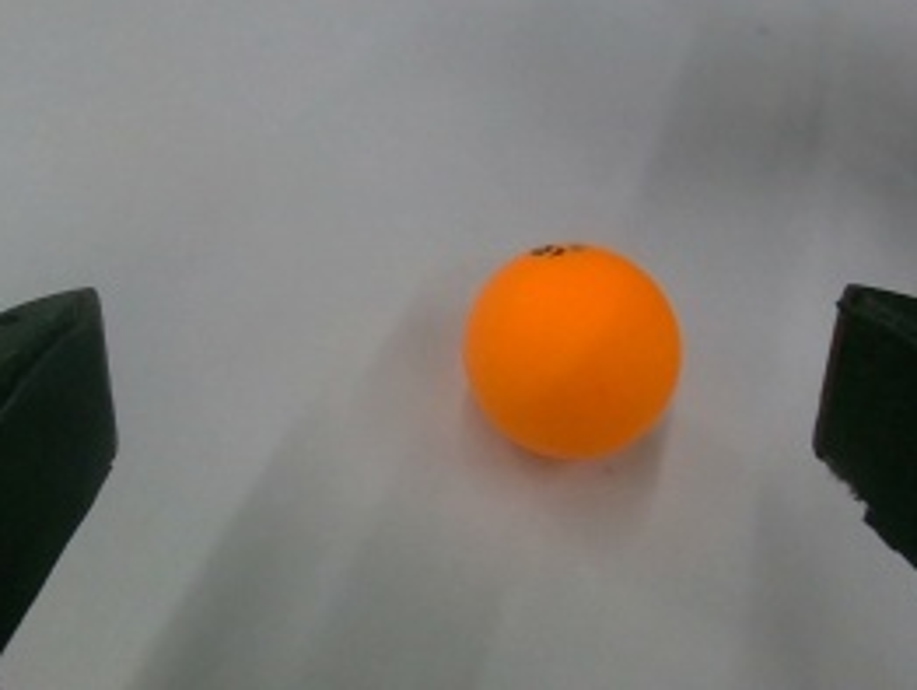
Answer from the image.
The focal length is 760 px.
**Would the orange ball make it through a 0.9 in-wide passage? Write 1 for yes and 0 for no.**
0

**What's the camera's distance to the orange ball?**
About 5.1 in

